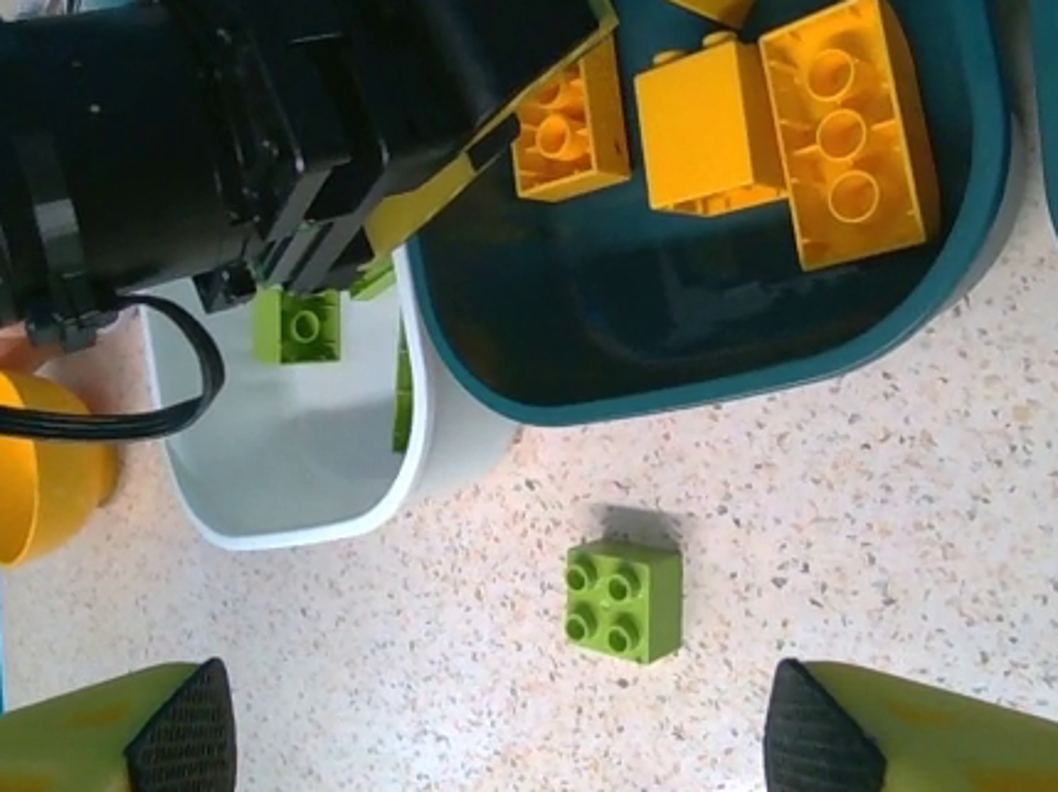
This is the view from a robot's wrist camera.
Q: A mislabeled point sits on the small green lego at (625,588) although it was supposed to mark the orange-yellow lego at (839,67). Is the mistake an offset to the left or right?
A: Left
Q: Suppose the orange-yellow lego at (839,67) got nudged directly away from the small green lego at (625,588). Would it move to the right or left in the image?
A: Right
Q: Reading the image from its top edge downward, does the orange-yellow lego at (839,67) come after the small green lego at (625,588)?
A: No
